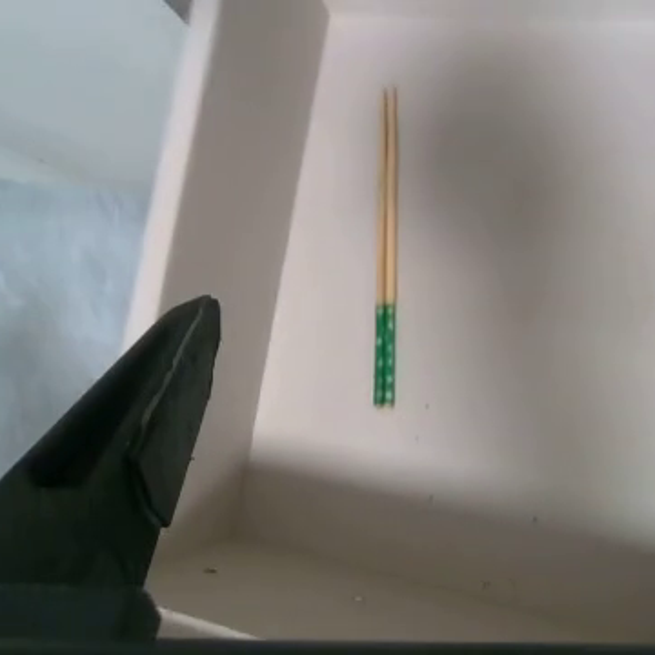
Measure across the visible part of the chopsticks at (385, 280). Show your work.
Physical size ≈ 23.8 cm
Edge pixels: (384, 406), (388, 90)
Size in pixels = sqrt((388 - 384)^2 + (406 - 90)^2) = 316 px
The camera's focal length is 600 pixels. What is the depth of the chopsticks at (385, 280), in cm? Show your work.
Depth = focal length * physical size / size in pixels = 600 * 23.8 / 316 = 45.2 cm
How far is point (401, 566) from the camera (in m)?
0.42
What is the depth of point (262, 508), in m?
0.46
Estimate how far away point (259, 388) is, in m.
0.47
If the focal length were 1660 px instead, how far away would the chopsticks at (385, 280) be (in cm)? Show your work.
Depth = focal length * physical size / size in pixels = 1660 * 23.8 / 316 = 125.0 cm
